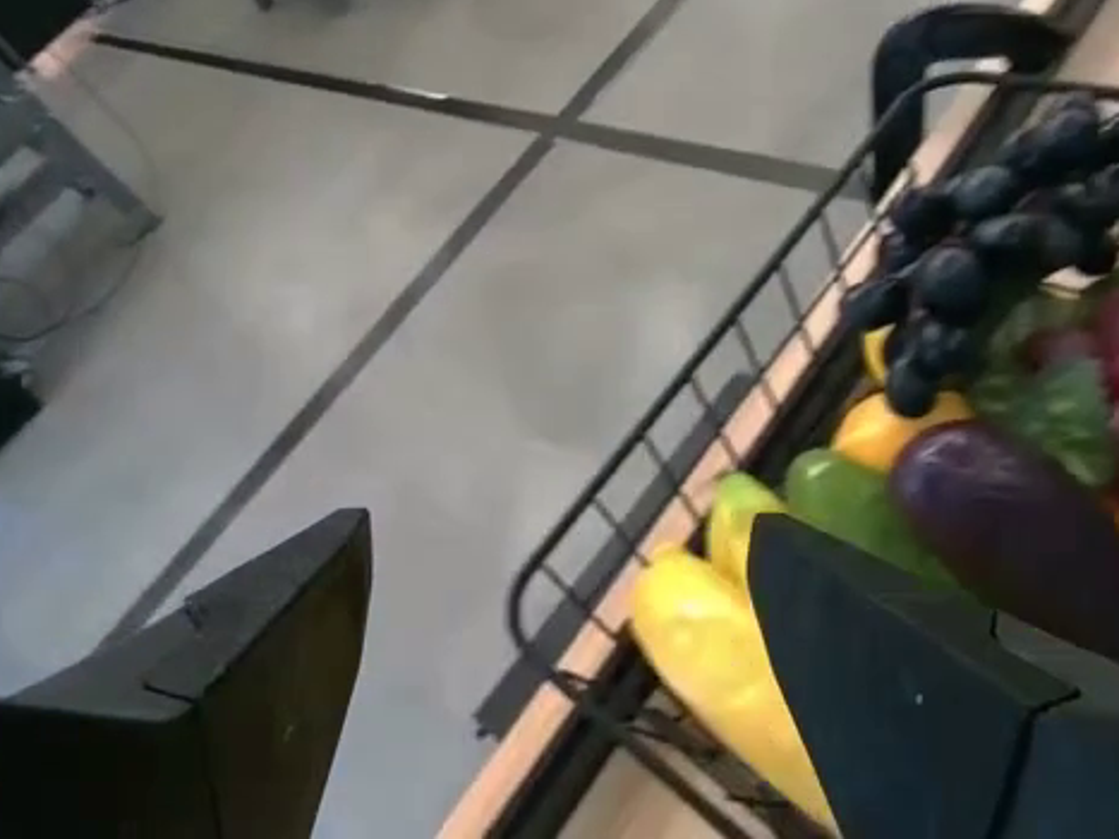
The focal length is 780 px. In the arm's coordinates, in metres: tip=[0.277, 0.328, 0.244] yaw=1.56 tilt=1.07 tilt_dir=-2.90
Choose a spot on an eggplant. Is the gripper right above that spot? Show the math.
Eggplant: pixel (1053, 516)
Spot straight below the gripper: (747, 764)
Error right in the picture ~ 0.087 m
Error up in the picture ~ 0.048 m
Picture right, in the arm's axes = (cos(yaw), sin(yaw)) = (cos(1.56), sin(1.56)) = (0.011, 1.000)
Picture up, in the arm's axes = (-sin(yaw), cos(yaw)) = (-1.000, 0.011)
Move = error right * picture right + error up * picture up = 0.087 * (0.011, 1.000) + 0.048 * (-1.000, 0.011) = (-0.047, 0.088) m
Target = tip + move = (0.277, 0.328) + (-0.047, 0.088) = (0.230, 0.416) m
Distance to move = sqrt((-0.047)**2 + 0.088**2) = 0.100 m
Lined up (within 0.02 m)? 0.100 >= 0.02, so no
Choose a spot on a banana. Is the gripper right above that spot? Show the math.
Banana: pixel (717, 660)
Spot straight below the gripper: (747, 764)
Error right in the picture ~ -0.002 m
Error up in the picture ~ 0.025 m
Picture right, in the arm's axes = (cos(yaw), sin(yaw)) = (cos(1.56), sin(1.56)) = (0.011, 1.000)
Picture up, in the arm's axes = (-sin(yaw), cos(yaw)) = (-1.000, 0.011)
Move = error right * picture right + error up * picture up = -0.002 * (0.011, 1.000) + 0.025 * (-1.000, 0.011) = (-0.025, -0.002) m
Target = tip + move = (0.277, 0.328) + (-0.025, -0.002) = (0.252, 0.326) m
Distance to move = sqrt((-0.025)**2 + (-0.002)**2) = 0.025 m
Lined up (within 0.02 m)? 0.025 >= 0.02, so no
